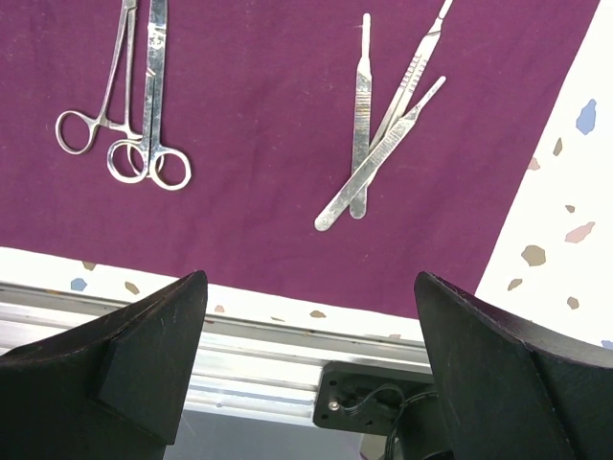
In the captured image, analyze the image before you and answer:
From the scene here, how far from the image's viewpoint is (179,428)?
35.2cm

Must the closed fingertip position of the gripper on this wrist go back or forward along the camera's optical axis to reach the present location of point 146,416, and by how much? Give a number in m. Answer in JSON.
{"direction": "back", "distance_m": 0.054}

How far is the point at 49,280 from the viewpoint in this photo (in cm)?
29.0

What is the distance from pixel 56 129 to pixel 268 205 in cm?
14.5

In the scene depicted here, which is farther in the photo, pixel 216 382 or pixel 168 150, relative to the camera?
pixel 216 382

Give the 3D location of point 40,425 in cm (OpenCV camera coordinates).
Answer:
(-4.4, 3.1, 6.1)

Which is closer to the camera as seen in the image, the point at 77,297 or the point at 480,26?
the point at 480,26

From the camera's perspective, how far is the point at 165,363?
0.107 metres

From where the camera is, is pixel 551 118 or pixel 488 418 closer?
pixel 488 418

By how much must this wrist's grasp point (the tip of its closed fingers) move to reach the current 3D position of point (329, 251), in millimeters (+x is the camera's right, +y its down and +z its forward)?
(12, -7, 126)

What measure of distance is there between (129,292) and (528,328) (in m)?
0.284

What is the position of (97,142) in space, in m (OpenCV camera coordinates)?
(-0.143, -0.062, 0.245)

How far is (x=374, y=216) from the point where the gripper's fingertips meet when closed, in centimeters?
12.6

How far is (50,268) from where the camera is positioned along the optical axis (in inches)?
11.25

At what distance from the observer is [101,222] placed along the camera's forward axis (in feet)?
0.881

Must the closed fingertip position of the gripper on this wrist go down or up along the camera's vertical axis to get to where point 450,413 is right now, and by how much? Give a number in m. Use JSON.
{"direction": "down", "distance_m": 0.035}

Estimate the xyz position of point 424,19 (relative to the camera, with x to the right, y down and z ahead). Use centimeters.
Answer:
(6.4, -12.5, 21.6)

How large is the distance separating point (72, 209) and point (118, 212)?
3.3 cm

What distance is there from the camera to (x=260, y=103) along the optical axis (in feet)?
0.771

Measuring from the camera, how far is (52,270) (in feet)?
0.938

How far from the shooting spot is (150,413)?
9.8 cm

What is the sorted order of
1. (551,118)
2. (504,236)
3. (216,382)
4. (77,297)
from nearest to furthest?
(551,118)
(504,236)
(77,297)
(216,382)

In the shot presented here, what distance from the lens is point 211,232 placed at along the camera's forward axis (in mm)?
270

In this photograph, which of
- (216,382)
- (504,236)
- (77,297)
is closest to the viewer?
(504,236)

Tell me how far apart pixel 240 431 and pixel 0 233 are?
0.258m

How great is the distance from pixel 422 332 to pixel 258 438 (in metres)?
0.283

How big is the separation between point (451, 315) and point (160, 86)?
0.215 meters
